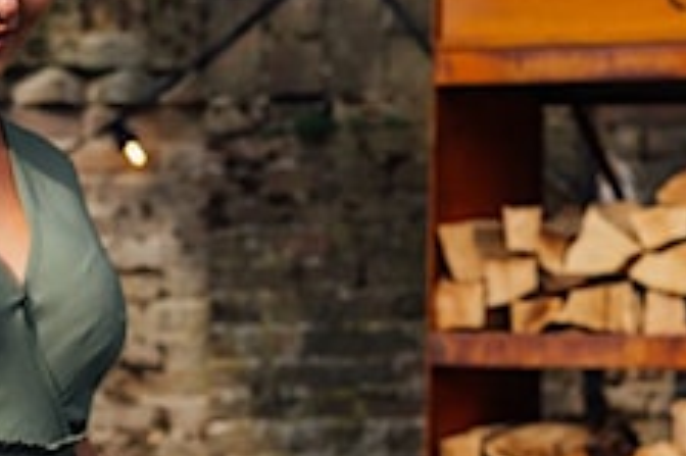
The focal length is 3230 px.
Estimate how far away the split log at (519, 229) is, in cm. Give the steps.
Opposite edges: (522, 205), (522, 253)
Actual span ≈ 9.3 cm
Apparent span = 253 − 205 = 48 px
Depth = focal length × actual span / apparent span = 3230 × 9.3 / 48 = 625.8 cm
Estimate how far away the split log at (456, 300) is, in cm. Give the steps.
Opposite edges: (432, 304), (486, 304)
Actual span ≈ 10.5 cm
Apparent span = 486 − 432 = 54 px
Depth = focal length × actual span / apparent span = 3230 × 10.5 / 54 = 628.1 cm
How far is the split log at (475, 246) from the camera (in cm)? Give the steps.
Opposite edges: (440, 250), (506, 250)
Actual span ≈ 12.9 cm
Apparent span = 506 − 440 = 66 px
Depth = focal length × actual span / apparent span = 3230 × 12.9 / 66 = 631.3 cm
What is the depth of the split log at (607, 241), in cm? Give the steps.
Opposite edges: (566, 250), (641, 250)
Actual span ≈ 14.4 cm
Apparent span = 641 − 566 = 75 px
Depth = focal length × actual span / apparent span = 3230 × 14.4 / 75 = 620.2 cm
